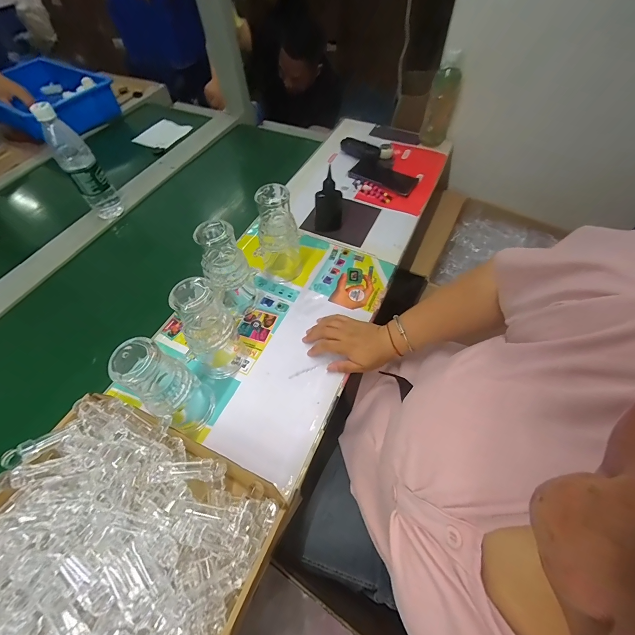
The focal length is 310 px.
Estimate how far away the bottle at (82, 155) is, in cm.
64.3
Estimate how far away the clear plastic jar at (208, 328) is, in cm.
44.8
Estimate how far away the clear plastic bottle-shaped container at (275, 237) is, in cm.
55.4
